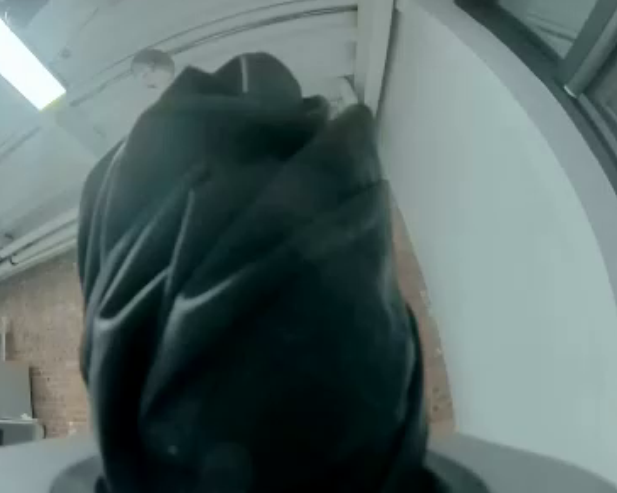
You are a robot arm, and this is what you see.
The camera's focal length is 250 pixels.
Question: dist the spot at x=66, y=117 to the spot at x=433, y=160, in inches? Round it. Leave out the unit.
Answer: 87

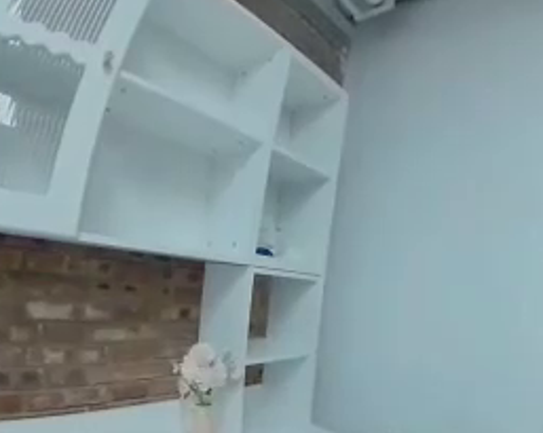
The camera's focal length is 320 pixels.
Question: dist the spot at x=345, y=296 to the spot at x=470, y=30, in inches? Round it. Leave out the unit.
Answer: 52

